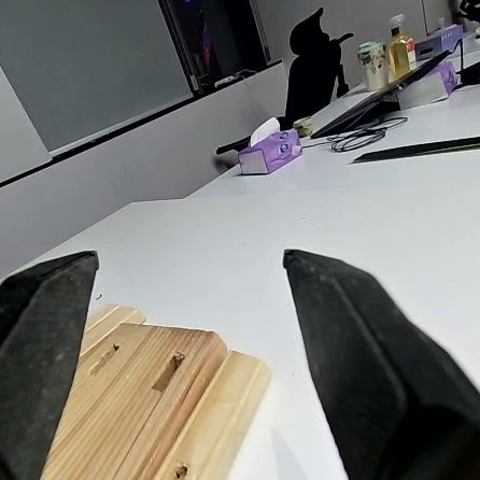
The purple tissue box at [264, 157] measures 2.7 inches across.
The depth at the purple tissue box at [264, 157] is 28.1 inches.
